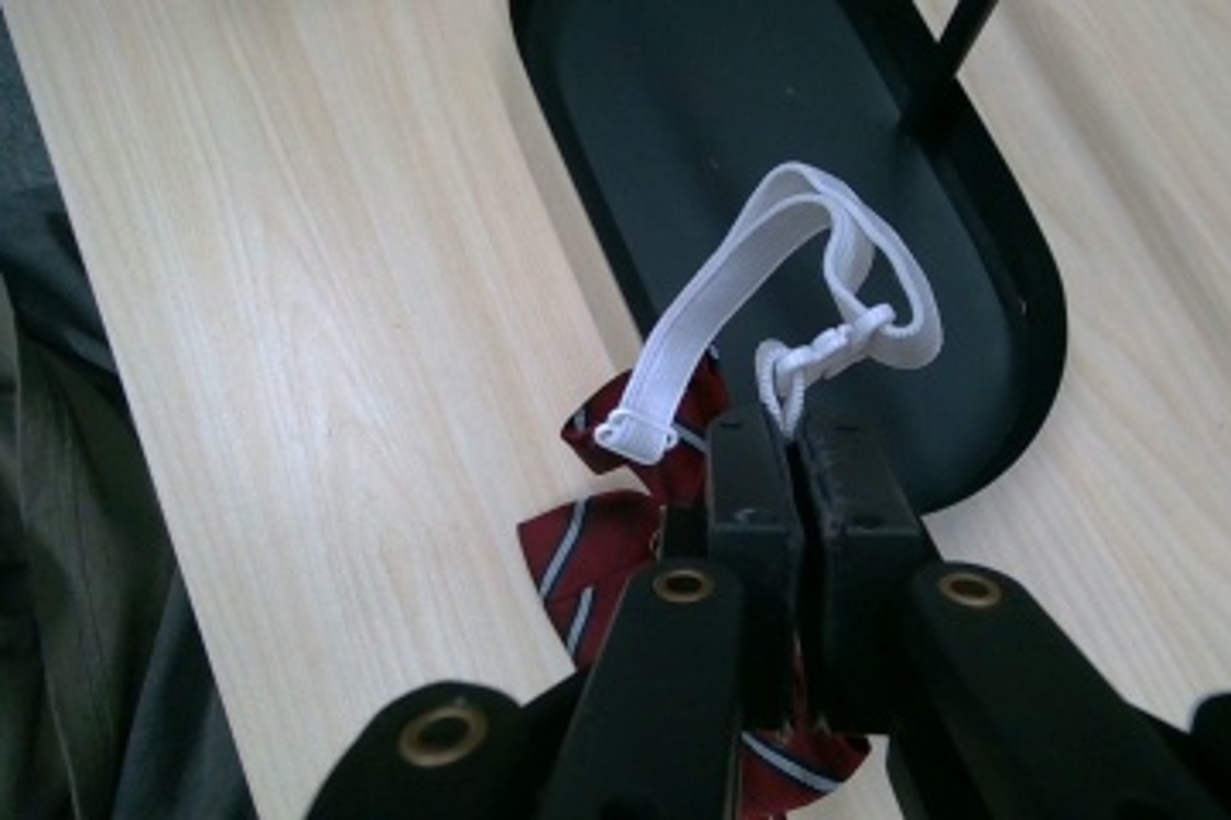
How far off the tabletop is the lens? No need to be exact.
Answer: 0.28 m
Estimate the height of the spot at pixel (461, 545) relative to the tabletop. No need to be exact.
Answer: 0.00 m
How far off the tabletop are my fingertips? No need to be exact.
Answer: 0.17 m
